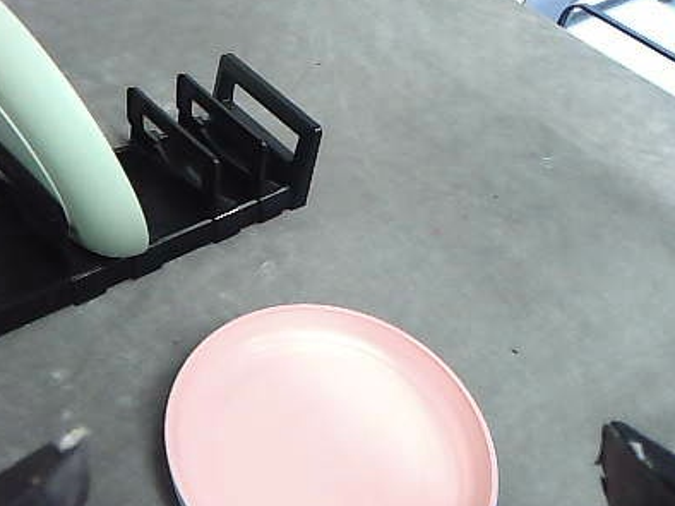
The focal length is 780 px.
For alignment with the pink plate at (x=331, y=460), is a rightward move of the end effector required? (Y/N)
N.
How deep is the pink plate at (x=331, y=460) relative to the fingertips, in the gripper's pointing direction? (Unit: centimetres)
Something like 30.3 cm.
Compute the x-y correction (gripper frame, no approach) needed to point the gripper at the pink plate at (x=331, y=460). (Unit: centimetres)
Move the gripper 1.1 cm left and 21.1 cm down.
